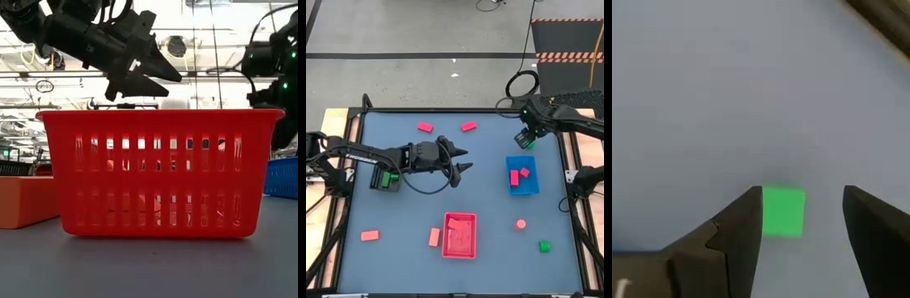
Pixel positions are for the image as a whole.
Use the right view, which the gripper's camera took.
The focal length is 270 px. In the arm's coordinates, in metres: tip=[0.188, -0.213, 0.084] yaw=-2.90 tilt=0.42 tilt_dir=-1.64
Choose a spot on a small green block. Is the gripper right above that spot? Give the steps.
Small green block: at (782, 210)
Where the gripper would land: (777, 181)
Offset right in the image ≈ -0.001 m
Offset up in the image ≈ -0.014 m
Image right, in the arm's axes = (cos(yaw), sin(yaw)) = (cos(-2.90), sin(-2.90)) = (-0.971, -0.239)
Image up, in the arm's axes = (-sin(yaw), cos(yaw)) = (0.239, -0.971)
Move = offset right × image right + offset up × image up = -0.001 × (-0.971, -0.239) + (-0.014) × (0.239, -0.971) = (-0.002, 0.014) m
New position = tip + move = (0.188, -0.213) + (-0.002, 0.014) = (0.186, -0.199) m
Length of the move = √((-0.002)² + 0.014²) = 0.014 m
Lined up (within 0.02 m)? 0.014 < 0.02, so yes
